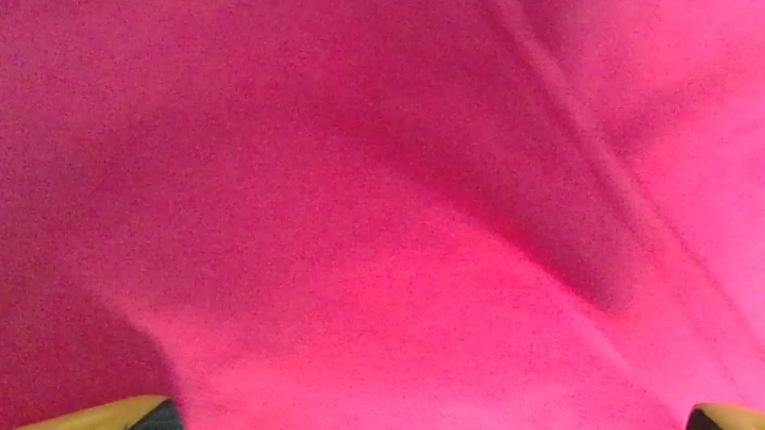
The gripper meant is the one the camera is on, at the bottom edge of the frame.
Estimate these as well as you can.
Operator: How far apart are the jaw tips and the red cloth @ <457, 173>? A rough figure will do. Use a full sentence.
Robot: Measured at the fingertips, my distance to the red cloth @ <457, 173> is 5 centimeters.
